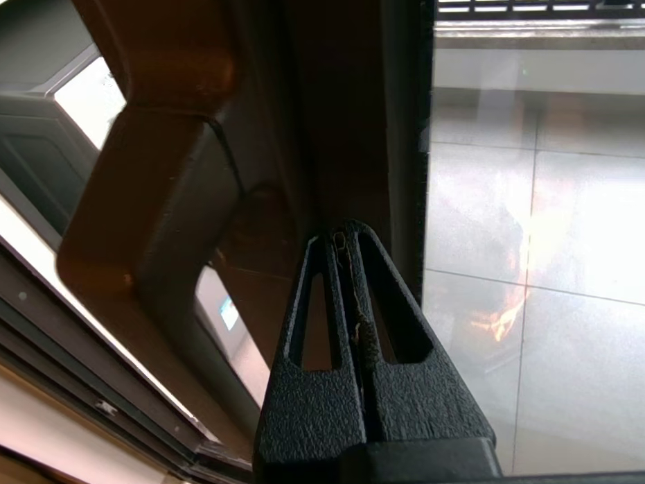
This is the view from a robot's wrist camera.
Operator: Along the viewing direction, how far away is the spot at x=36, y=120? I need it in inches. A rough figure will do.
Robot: approximately 27in
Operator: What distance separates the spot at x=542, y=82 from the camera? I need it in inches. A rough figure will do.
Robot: approximately 64in
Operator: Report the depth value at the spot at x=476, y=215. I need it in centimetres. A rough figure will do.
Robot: approximately 142cm
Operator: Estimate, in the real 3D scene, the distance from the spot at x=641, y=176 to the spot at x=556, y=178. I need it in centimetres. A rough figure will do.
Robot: approximately 24cm
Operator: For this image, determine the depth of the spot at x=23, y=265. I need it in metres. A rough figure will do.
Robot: approximately 0.59m
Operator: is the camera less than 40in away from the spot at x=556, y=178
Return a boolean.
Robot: false
